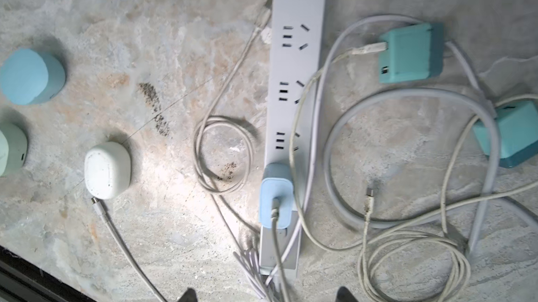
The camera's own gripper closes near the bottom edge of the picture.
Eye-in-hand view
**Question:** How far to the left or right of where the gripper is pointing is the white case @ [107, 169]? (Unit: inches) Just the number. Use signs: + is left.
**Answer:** 7

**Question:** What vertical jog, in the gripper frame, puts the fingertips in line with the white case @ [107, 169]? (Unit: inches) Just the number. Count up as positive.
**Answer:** -1

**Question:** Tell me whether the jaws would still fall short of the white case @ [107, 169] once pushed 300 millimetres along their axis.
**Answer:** no

